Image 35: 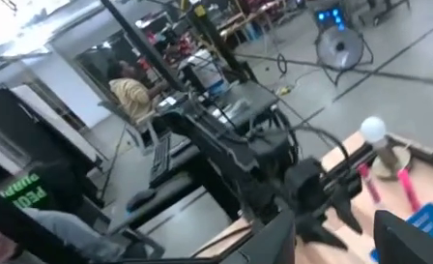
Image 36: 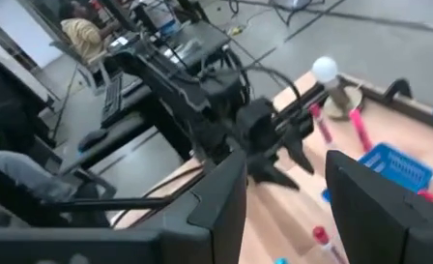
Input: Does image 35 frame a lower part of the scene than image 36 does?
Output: no
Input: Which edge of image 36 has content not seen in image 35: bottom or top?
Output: bottom
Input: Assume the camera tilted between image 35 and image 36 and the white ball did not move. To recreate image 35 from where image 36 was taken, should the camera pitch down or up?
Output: up
